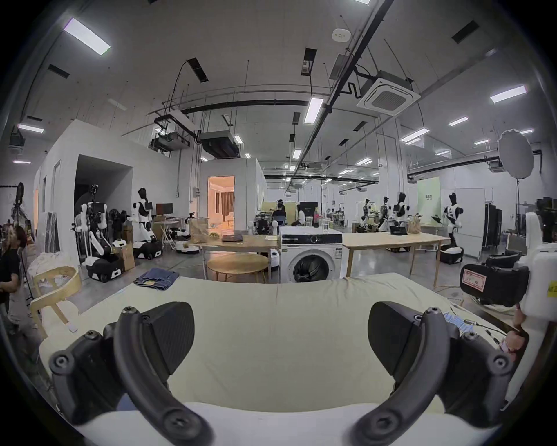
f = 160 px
the spot at [360, 237] range from camera ... 177 centimeters.
the spot at [187, 281] / the spot at [224, 173] distance ... 581 centimeters.
the spot at [186, 197] depth ... 541 centimeters.
estimated depth of the spot at [311, 118] ... 362 centimeters.
real distance the spot at [360, 237] to the spot at [193, 170] ... 597 centimeters.
real distance the spot at [311, 118] to the spot at [143, 235] ... 485 centimeters.
